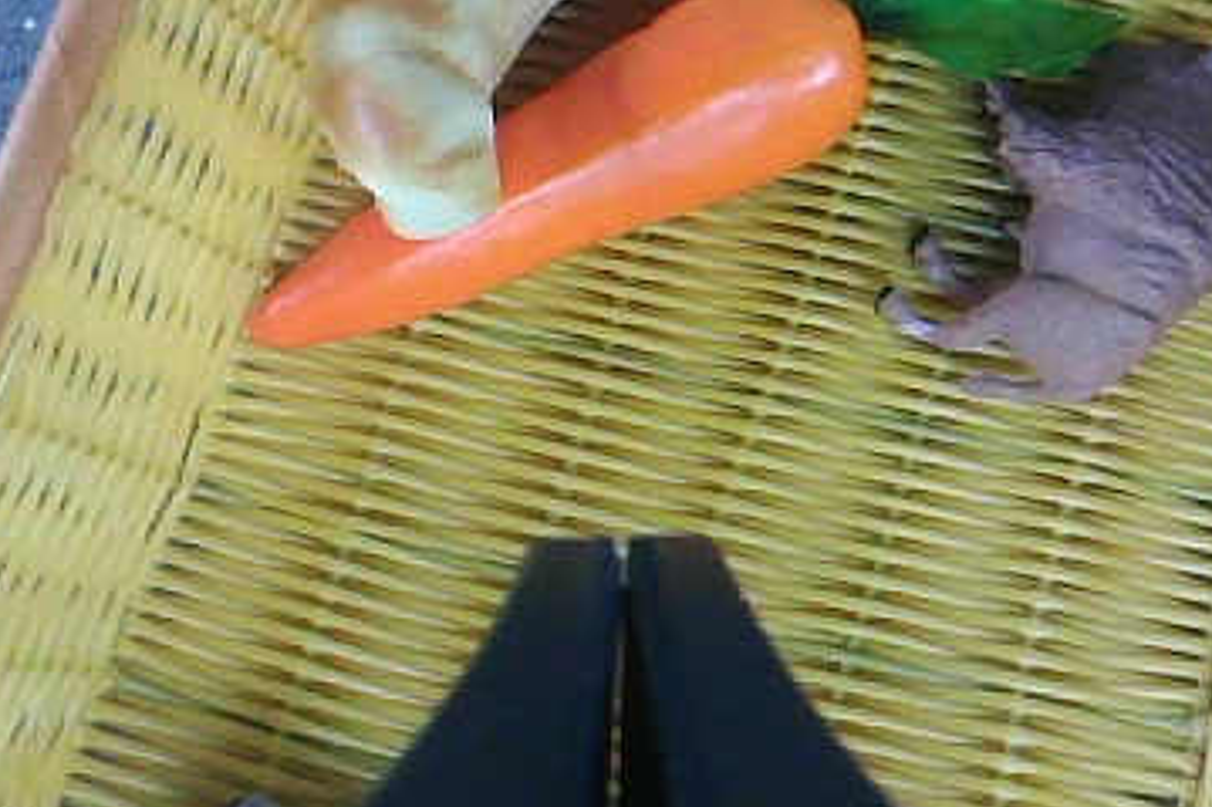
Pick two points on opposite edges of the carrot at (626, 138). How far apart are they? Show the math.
Physical size ≈ 14.3 cm
Edges: (246, 329), (856, 24)
Size in pixels = √((856 − 246)² + (329 − 24)²) = 682 px
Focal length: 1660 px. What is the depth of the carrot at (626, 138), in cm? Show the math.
Distance from the camera = focal length × physical size ÷ size in pixels = 1660 × 14.3 ÷ 682 = 34.8 cm
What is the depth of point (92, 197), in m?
0.314
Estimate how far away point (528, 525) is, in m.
0.351
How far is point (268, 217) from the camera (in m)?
0.358
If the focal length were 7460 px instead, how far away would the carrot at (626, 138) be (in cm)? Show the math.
Distance from the camera = focal length × physical size ÷ size in pixels = 7460 × 14.3 ÷ 682 = 156.4 cm
